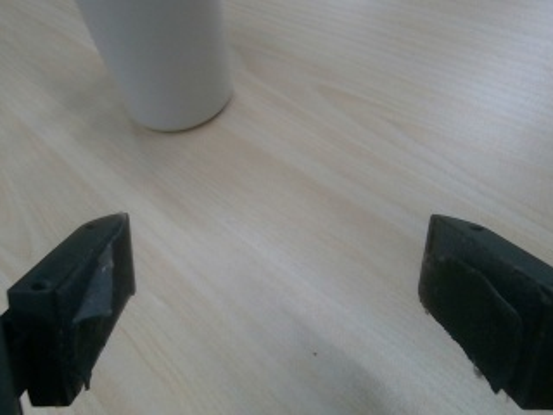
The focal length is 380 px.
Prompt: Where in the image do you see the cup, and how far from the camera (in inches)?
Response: (161, 59), 7.3 inches

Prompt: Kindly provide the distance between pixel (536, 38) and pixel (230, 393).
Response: Roughly 11.5 inches in a straight line.

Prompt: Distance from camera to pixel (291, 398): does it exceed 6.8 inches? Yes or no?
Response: No.

